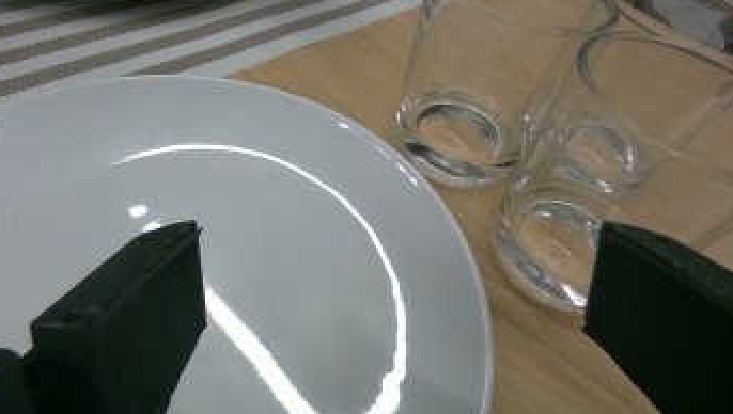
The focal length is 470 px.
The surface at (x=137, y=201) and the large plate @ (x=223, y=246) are 1.5 in apart.
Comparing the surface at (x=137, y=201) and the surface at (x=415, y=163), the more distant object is the surface at (x=415, y=163).
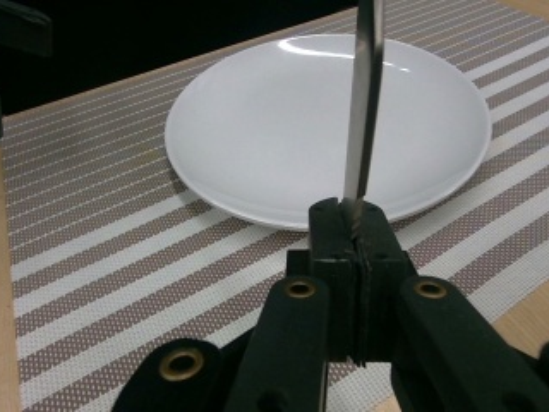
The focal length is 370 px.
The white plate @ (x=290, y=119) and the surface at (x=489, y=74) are 6.4 in apart.
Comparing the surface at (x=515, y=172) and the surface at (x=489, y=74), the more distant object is the surface at (x=489, y=74).
